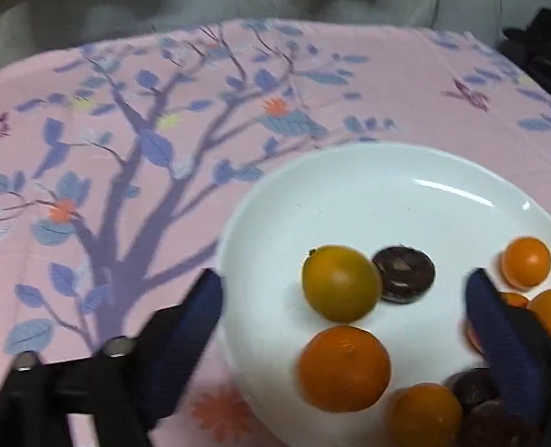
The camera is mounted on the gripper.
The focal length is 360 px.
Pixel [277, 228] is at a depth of 24.6 centimeters.
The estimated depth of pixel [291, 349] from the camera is 20.0 centimeters.
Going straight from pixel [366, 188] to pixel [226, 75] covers 23.2 centimeters.
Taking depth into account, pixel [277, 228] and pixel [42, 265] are 18.3 centimeters apart.
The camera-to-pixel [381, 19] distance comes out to 93.1 centimeters.
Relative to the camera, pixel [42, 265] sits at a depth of 23.2 centimeters.
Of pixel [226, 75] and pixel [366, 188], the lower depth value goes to pixel [366, 188].
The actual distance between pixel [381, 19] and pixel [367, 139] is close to 82.9 centimeters.
